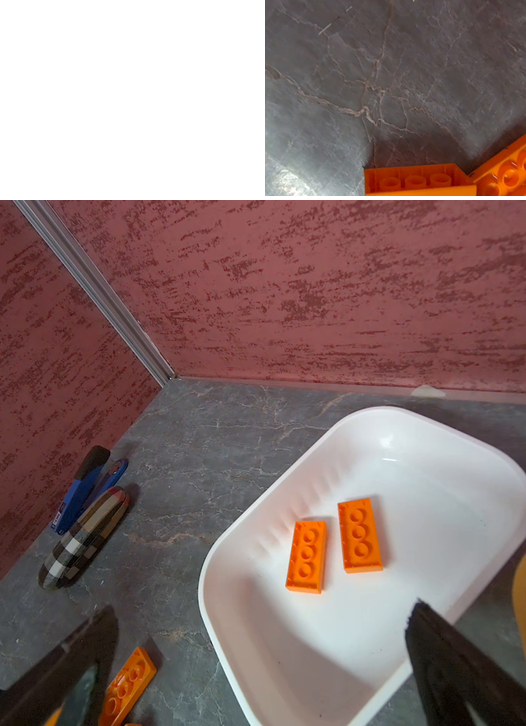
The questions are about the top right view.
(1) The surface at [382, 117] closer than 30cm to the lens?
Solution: Yes
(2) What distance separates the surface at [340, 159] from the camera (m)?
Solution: Approximately 0.150m.
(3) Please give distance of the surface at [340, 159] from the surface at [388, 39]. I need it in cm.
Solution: Close to 7.8cm.
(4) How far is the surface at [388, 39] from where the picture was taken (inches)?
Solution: Roughly 5.9in from the viewpoint.
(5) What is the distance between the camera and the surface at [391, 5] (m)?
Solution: That's 0.148m.
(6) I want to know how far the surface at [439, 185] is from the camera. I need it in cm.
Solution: Close to 13.6cm.
